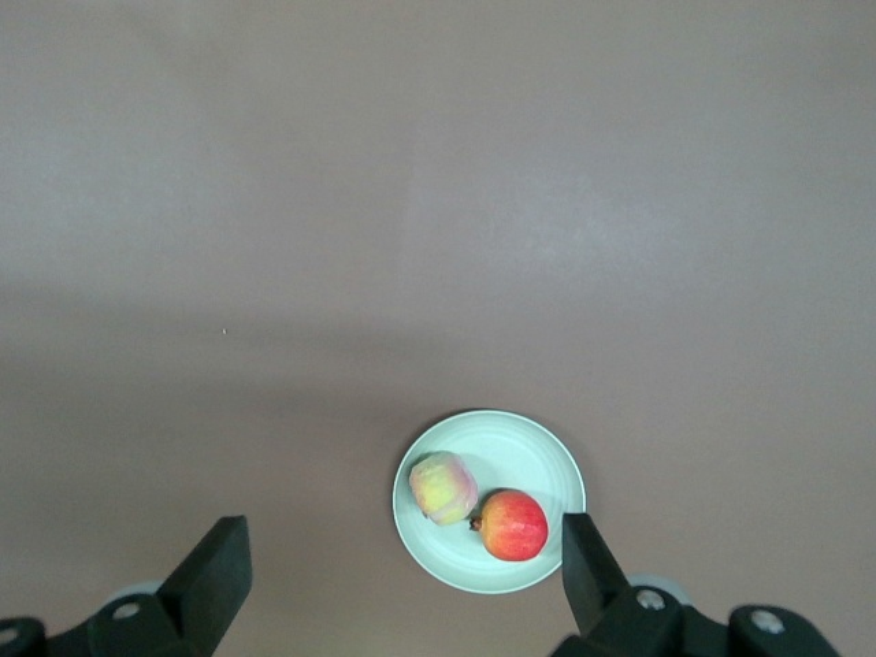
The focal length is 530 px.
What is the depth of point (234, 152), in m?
0.611
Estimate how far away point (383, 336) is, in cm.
62.3
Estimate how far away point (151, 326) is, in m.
0.644
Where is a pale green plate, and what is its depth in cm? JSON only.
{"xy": [509, 452], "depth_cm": 62.2}
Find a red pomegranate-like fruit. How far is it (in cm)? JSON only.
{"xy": [512, 523], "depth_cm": 57.1}
